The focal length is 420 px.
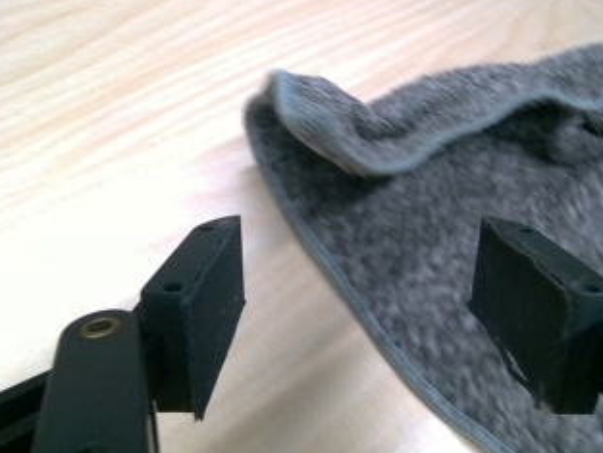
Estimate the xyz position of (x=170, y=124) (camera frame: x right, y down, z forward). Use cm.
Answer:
(-5.4, -4.2, 17.7)

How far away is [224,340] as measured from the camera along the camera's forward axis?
0.09m

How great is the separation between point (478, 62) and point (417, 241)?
0.402 feet

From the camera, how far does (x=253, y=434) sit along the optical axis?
0.419ft

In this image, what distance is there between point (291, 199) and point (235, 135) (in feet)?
0.13

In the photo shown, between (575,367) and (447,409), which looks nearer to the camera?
(575,367)

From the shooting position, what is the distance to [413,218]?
0.16m

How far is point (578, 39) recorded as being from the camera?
241mm

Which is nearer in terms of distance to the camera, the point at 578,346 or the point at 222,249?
the point at 578,346

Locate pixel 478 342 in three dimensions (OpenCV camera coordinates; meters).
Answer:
(0.064, 0.042, 0.147)

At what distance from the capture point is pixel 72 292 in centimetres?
14.1

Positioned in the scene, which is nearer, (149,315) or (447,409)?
(149,315)

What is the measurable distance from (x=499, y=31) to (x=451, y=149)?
0.359 feet

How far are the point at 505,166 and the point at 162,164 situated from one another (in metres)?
0.14

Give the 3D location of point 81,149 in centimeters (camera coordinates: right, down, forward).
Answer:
(-8.5, -3.0, 16.7)

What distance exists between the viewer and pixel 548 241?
0.273ft

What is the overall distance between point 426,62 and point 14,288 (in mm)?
204

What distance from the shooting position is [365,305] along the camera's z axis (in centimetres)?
14.9

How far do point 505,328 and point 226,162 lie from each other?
0.401 ft

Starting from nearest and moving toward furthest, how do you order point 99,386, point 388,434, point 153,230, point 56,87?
point 99,386, point 388,434, point 153,230, point 56,87

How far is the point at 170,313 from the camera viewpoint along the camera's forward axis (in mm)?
72

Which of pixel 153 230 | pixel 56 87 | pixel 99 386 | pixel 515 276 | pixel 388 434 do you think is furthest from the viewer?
pixel 56 87

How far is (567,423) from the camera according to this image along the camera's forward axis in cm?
13.5
